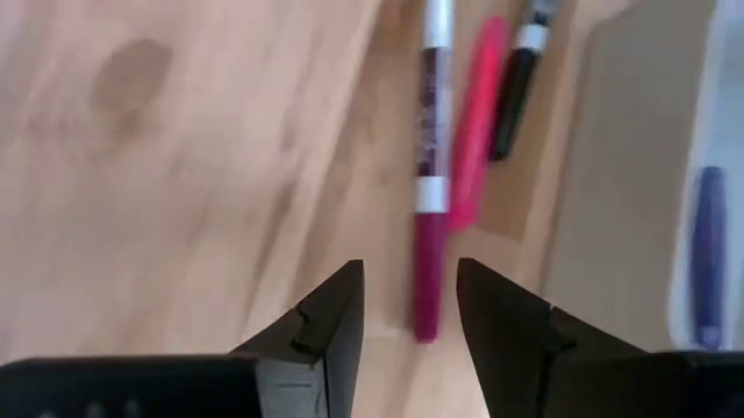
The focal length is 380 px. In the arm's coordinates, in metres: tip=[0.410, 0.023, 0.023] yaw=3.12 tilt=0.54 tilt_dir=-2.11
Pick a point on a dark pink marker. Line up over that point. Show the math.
Dark pink marker: at (428, 226)
Going straight down, the gripper lands at: (384, 268)
Offset right in the picture ≈ 0.014 m
Offset up in the picture ≈ 0.014 m
Picture right, in the arm's axes = (cos(yaw), sin(yaw)) = (cos(3.12), sin(3.12)) = (-1.000, 0.022)
Picture up, in the arm's axes = (-sin(yaw), cos(yaw)) = (-0.022, -1.000)
Move = offset right × picture right + offset up × picture up = 0.014 × (-1.000, 0.022) + 0.014 × (-0.022, -1.000) = (-0.014, -0.014) m
Goal = tip + move = (0.410, 0.023) + (-0.014, -0.014) = (0.396, 0.009) m
Length of the move = √((-0.014)² + (-0.014)²) = 0.01980 m
Lined up before the move (within 0.02 m)? 0.01980 < 0.02, so yes
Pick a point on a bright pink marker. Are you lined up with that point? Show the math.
Bright pink marker: at (476, 128)
Going straight down, the gripper lands at: (384, 268)
Offset right in the picture ≈ 0.034 m
Offset up in the picture ≈ 0.054 m
Picture right, in the arm's axes = (cos(yaw), sin(yaw)) = (cos(3.12), sin(3.12)) = (-1.000, 0.022)
Picture up, in the arm's axes = (-sin(yaw), cos(yaw)) = (-0.022, -1.000)
Move = offset right × picture right + offset up × picture up = 0.034 × (-1.000, 0.022) + 0.054 × (-0.022, -1.000) = (-0.035, -0.053) m
Goal = tip + move = (0.410, 0.023) + (-0.035, -0.053) = (0.375, -0.030) m
Length of the move = √((-0.035)² + (-0.053)²) = 0.064 m
Lined up (within 0.02 m)? 0.064 ≥ 0.02, so no
